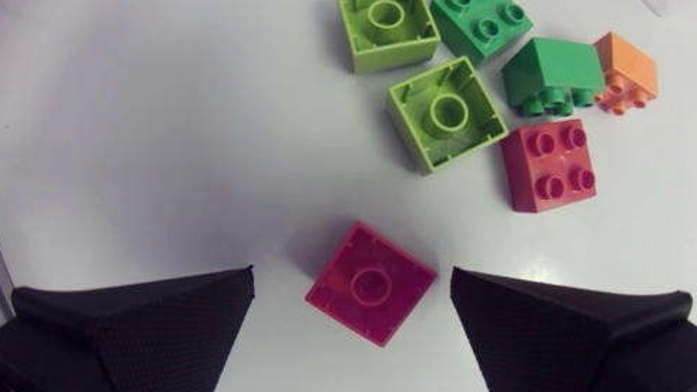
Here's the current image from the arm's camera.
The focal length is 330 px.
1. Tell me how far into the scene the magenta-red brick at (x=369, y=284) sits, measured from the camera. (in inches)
Around 4.2 inches.
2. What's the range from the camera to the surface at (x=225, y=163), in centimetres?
Around 12.7 centimetres.
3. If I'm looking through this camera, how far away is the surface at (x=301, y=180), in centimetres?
Around 12.5 centimetres.
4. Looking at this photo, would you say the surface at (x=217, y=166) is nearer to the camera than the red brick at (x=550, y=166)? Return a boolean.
False
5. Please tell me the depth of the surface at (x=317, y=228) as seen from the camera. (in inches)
Around 4.9 inches.
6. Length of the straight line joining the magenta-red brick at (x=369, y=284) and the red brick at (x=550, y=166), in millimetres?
Around 79 millimetres.
